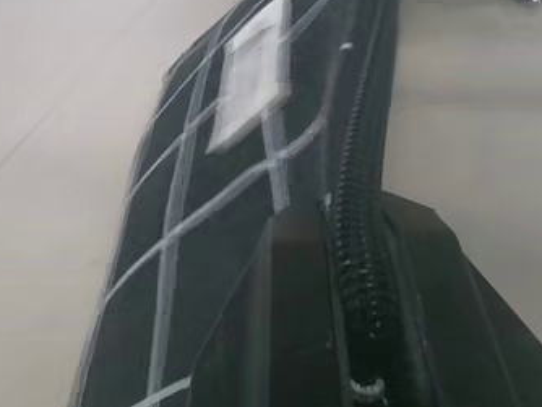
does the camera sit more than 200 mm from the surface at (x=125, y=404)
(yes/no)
No
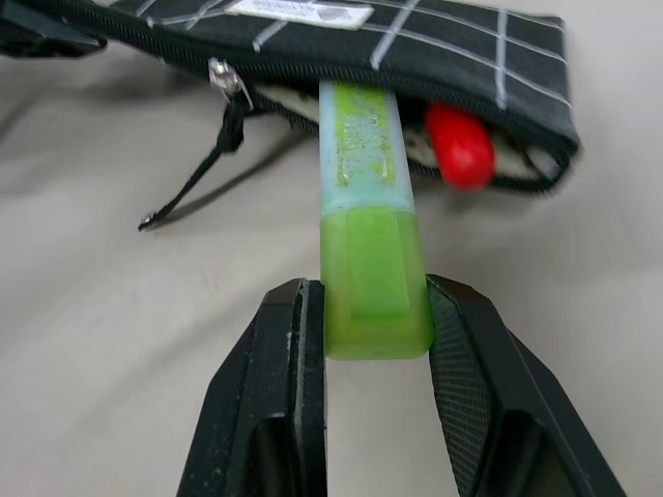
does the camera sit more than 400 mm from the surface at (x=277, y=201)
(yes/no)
No
